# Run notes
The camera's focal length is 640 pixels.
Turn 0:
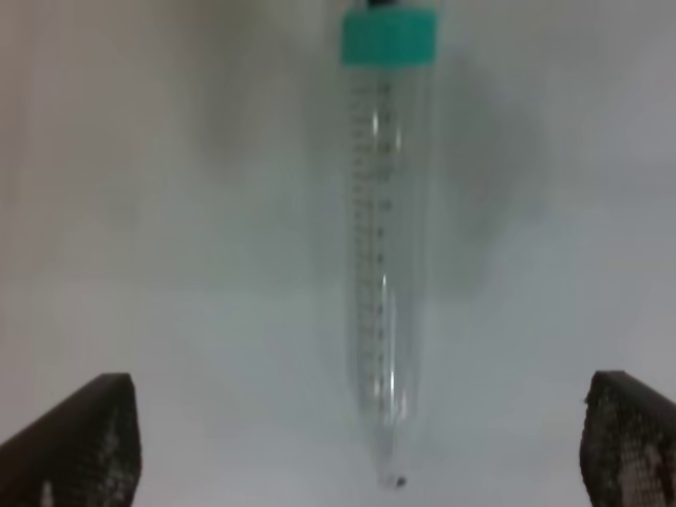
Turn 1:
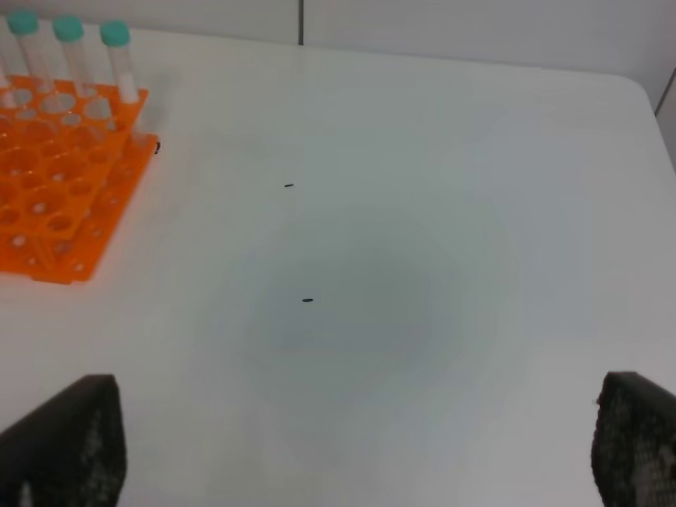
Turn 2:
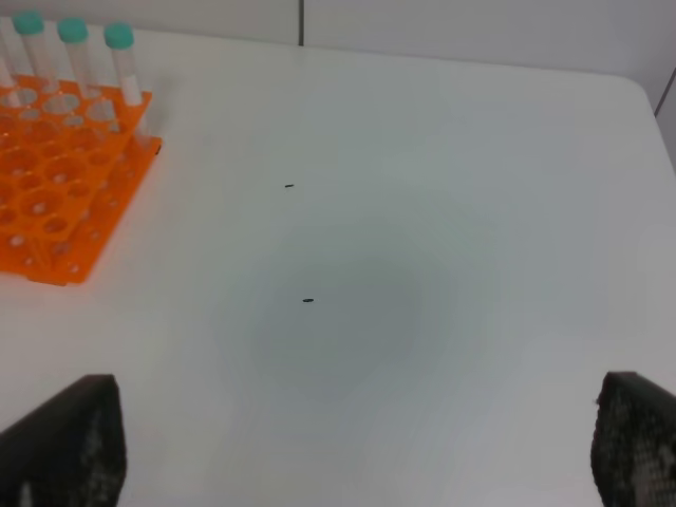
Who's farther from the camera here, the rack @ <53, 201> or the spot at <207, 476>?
rack @ <53, 201>
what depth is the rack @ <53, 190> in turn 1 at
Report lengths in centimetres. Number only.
43.7
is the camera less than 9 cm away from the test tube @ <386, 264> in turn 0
No
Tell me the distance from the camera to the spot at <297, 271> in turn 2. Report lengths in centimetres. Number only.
48.1
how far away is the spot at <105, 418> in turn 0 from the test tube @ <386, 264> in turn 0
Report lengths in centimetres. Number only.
8.2
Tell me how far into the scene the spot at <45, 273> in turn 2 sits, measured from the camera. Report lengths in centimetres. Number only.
45.6
